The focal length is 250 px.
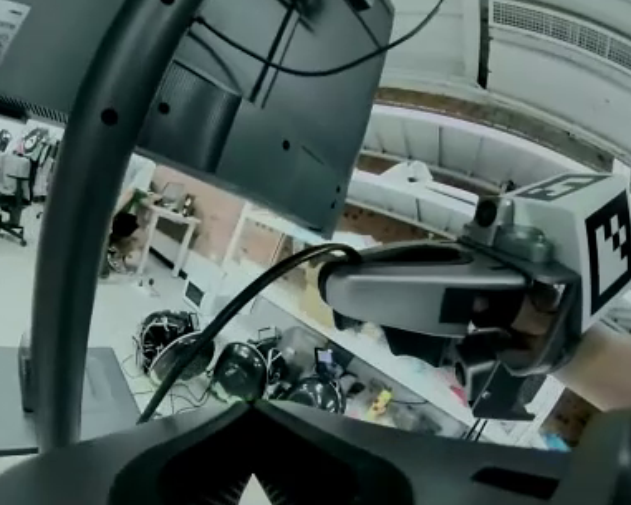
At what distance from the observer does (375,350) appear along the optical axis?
51.42 inches

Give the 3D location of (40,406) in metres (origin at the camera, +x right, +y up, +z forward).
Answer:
(-0.243, -0.140, 0.115)

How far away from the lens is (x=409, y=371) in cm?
124.7

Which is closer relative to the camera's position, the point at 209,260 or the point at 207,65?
the point at 207,65

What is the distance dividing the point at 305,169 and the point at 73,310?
0.34 meters

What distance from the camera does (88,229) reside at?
0.13m

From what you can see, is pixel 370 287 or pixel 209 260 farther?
pixel 209 260

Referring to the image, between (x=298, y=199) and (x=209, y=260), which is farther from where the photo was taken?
(x=209, y=260)

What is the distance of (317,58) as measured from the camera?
1.225 ft

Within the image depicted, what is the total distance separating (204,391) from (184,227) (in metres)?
2.34

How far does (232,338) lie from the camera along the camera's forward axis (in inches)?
65.40

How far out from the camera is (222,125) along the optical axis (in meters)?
0.26

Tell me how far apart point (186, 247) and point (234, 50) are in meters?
2.80

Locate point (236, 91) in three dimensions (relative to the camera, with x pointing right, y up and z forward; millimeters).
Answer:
(-89, 205, 283)

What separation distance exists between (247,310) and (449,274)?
7.664ft

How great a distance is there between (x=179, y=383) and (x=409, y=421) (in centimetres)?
145.5

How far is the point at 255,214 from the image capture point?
169.8 cm

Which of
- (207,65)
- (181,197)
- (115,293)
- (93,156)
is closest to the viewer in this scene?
(93,156)

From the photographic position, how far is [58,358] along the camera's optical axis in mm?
123

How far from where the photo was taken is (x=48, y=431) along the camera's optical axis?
0.12 metres

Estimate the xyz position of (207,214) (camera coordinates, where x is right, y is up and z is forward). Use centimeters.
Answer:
(-126.5, 48.5, 282.6)

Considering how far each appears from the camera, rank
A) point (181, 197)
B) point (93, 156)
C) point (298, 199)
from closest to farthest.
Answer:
point (93, 156) → point (298, 199) → point (181, 197)

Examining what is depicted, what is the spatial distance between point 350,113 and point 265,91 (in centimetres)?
21.2
